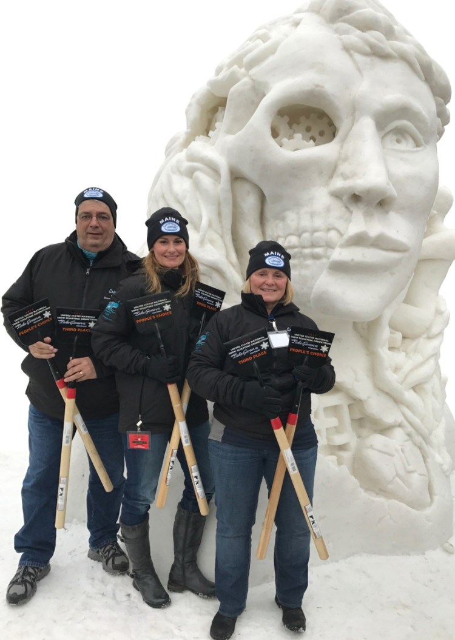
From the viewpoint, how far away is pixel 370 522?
3047mm

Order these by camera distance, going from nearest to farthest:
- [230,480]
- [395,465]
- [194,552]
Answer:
[230,480]
[194,552]
[395,465]

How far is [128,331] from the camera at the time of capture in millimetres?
2344

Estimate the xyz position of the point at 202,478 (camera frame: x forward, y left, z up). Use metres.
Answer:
(2.55, 0.12, -0.75)

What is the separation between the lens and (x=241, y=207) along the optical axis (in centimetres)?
317

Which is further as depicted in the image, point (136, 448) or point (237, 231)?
point (237, 231)

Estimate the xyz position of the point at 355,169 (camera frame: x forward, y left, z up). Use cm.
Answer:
(286, -68, 80)

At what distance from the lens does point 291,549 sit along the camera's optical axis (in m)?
2.26

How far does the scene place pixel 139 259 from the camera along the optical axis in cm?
254

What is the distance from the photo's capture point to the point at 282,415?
7.23 ft

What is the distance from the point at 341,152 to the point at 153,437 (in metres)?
1.82

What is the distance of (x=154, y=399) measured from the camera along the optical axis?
233cm

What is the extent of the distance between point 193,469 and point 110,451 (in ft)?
1.72

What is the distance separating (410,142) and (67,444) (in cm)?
247

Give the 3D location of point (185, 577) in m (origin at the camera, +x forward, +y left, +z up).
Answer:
(2.61, 0.20, -1.24)

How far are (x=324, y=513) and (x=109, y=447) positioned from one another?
1.22 m

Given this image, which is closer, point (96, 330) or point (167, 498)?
point (96, 330)

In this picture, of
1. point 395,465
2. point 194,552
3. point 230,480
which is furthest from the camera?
point 395,465

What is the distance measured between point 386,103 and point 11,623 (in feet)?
10.3

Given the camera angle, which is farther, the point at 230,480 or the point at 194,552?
the point at 194,552

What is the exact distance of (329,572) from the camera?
287 cm

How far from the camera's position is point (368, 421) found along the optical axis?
3301 mm

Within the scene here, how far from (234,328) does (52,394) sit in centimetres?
97
